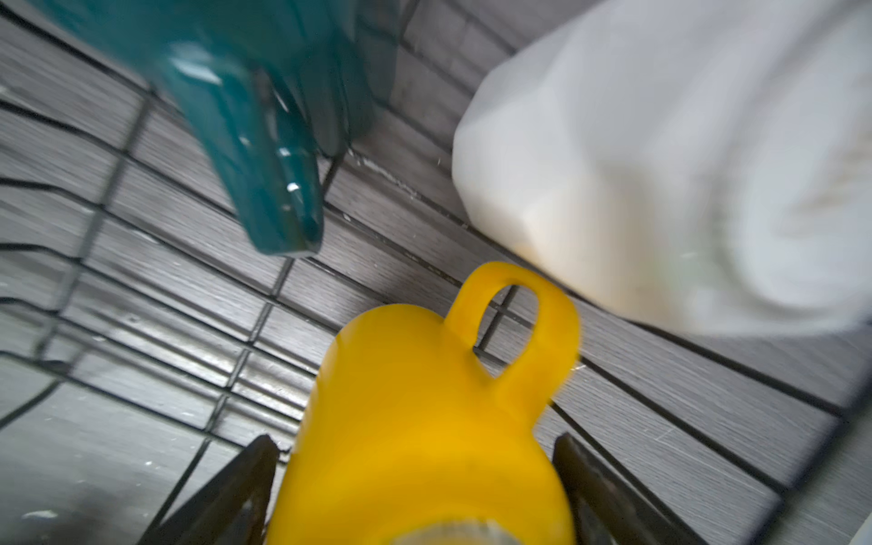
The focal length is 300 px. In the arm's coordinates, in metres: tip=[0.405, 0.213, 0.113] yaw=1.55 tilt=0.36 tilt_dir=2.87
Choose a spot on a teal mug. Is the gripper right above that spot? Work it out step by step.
Teal mug: pixel (277, 72)
Spot straight below the gripper: (399, 344)
Gap right in the image ≈ -0.029 m
Gap up in the image ≈ 0.092 m
Image right, in the arm's axes = (cos(yaw), sin(yaw)) = (cos(1.55), sin(1.55)) = (0.021, 1.000)
Image up, in the arm's axes = (-sin(yaw), cos(yaw)) = (-1.000, 0.021)
Move = gap right * image right + gap up * image up = -0.029 * (0.021, 1.000) + 0.092 * (-1.000, 0.021) = (-0.093, -0.027) m
Goal = tip + move = (0.405, 0.213) + (-0.093, -0.027) = (0.312, 0.186) m
Length of the move = sqrt((-0.093)^2 + (-0.027)^2) = 0.097 m
Lined up (within 0.02 m)? 0.097 >= 0.02, so no
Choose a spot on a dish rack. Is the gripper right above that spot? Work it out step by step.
Dish rack: pixel (119, 335)
Spot straight below the gripper: (399, 344)
Gap right in the image ≈ -0.150 m
Gap up in the image ≈ 0.013 m
Image right, in the arm's axes = (cos(yaw), sin(yaw)) = (cos(1.55), sin(1.55)) = (0.021, 1.000)
Image up, in the arm's axes = (-sin(yaw), cos(yaw)) = (-1.000, 0.021)
Move = gap right * image right + gap up * image up = -0.150 * (0.021, 1.000) + 0.013 * (-1.000, 0.021) = (-0.016, -0.150) m
Goal = tip + move = (0.405, 0.213) + (-0.016, -0.150) = (0.389, 0.063) m
Length of the move = sqrt((-0.016)^2 + (-0.150)^2) = 0.151 m
Lined up (within 0.02 m)? 0.151 >= 0.02, so no
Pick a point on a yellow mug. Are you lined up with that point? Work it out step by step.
Yellow mug: pixel (419, 462)
Spot straight below the gripper: (399, 344)
Gap right in the image ≈ -0.001 m
Gap up in the image ≈ 0.016 m, after correcting for the viewing angle (in raw pixels, the point is below the landing spot)
Image right, in the arm's axes = (cos(yaw), sin(yaw)) = (cos(1.55), sin(1.55)) = (0.021, 1.000)
Image up, in the arm's axes = (-sin(yaw), cos(yaw)) = (-1.000, 0.021)
Move = gap right * image right + gap up * image up = -0.001 * (0.021, 1.000) + 0.016 * (-1.000, 0.021) = (-0.016, -0.001) m
Goal = tip + move = (0.405, 0.213) + (-0.016, -0.001) = (0.389, 0.212) m
Length of the move = sqrt((-0.016)^2 + (-0.001)^2) = 0.016 m
Lined up (within 0.02 m)? 0.016 < 0.02, so yes
